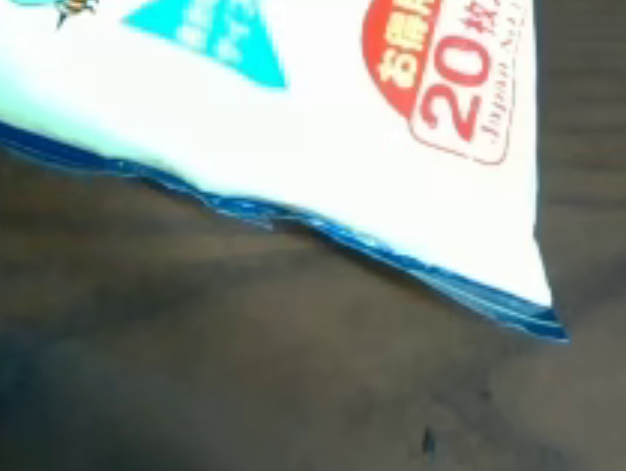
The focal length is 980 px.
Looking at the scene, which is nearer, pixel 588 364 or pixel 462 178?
pixel 462 178

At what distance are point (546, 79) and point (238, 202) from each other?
4.02 inches

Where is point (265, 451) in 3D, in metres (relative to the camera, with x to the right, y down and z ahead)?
(-0.009, 0.040, 0.184)

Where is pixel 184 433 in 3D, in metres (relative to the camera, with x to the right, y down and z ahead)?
(-0.024, 0.036, 0.179)

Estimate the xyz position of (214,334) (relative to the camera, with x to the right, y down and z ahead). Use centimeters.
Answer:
(-2.0, 1.9, 18.8)

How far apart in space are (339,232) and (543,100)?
0.276 ft

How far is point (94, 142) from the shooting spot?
0.556 feet

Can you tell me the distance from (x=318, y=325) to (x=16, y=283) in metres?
0.06

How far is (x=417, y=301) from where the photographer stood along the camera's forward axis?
210mm

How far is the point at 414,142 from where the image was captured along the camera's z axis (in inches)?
7.45

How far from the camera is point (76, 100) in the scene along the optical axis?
167 mm

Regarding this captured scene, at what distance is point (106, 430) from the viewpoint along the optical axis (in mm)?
173

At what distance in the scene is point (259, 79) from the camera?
18.0 centimetres

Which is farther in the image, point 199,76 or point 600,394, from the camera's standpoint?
point 600,394

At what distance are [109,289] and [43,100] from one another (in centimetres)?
3.9

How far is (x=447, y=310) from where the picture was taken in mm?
212

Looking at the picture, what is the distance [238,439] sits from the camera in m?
0.18

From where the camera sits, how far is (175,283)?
19.0cm

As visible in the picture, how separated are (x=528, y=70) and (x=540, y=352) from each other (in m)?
0.06

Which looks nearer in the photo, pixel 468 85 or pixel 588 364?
pixel 468 85

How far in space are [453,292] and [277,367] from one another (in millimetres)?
42
